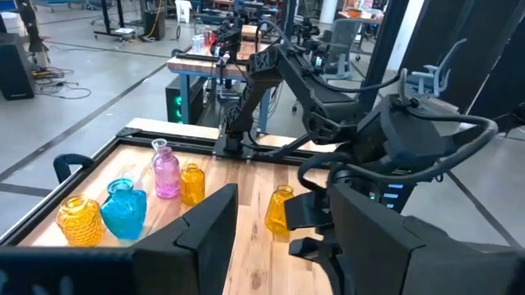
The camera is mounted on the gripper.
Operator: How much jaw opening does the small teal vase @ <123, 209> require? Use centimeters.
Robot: About 8.2 cm across.
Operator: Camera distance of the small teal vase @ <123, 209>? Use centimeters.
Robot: It's about 50.1 cm away.
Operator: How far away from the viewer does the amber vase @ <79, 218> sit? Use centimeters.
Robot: It's 48.6 cm away.
